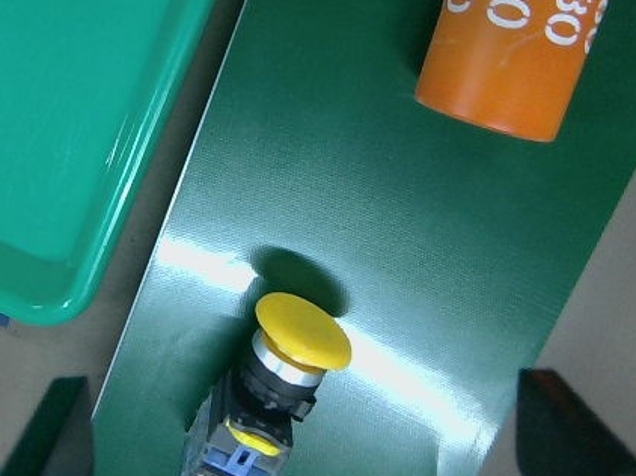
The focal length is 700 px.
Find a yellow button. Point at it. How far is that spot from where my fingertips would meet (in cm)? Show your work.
Where the fingertips would meet: pixel (298, 389), depth ~ 16.0 cm
Yellow button: pixel (302, 332), depth ~ 25.1 cm
Ahead = object depth - fingertip depth = 25.1 - 16.0 = 9.1 cm
Right of the fingertips ~ 0.8 cm
Down from the fingertips ~ 1.2 cm
Straight-line distance = sqrt(ahead**2 + right**2 + down**2) = sqrt(9.1**2 + 0.8**2 + 1.2**2) = 9.2 cm
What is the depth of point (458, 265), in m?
0.258
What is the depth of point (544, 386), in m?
0.134
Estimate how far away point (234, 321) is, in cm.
27.2
